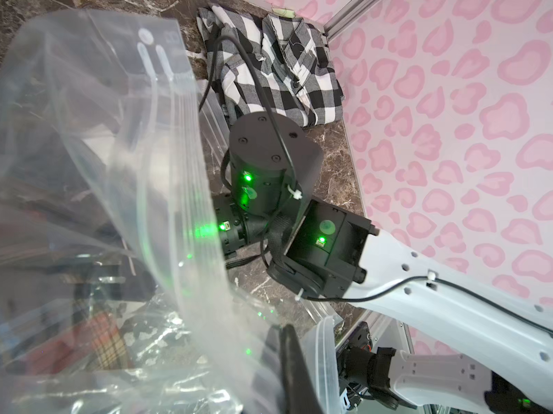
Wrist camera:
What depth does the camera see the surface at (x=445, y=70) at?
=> It's roughly 52.6 centimeters from the lens.
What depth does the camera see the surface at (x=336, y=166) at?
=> It's roughly 59.7 centimeters from the lens.
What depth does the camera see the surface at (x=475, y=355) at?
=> It's roughly 18.0 centimeters from the lens.
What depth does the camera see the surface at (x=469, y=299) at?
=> It's roughly 18.1 centimeters from the lens.
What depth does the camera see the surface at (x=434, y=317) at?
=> It's roughly 18.3 centimeters from the lens.
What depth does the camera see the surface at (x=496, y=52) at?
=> It's roughly 46.4 centimeters from the lens.
